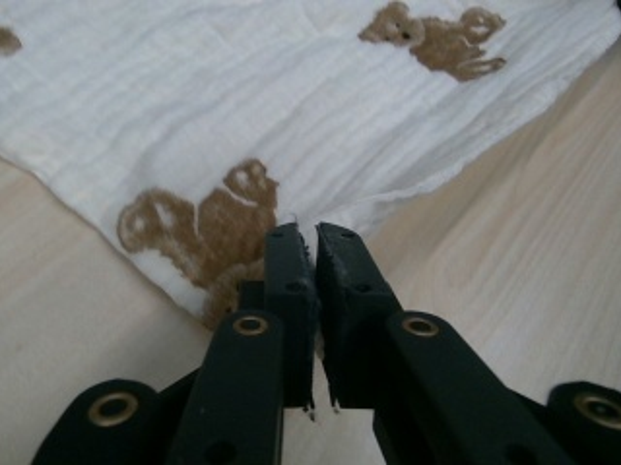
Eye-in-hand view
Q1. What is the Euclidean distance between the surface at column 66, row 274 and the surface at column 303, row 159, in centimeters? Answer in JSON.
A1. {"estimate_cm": 10.4}

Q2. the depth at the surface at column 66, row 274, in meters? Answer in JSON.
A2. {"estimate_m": 0.139}

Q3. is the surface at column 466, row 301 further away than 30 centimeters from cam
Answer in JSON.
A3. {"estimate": false}

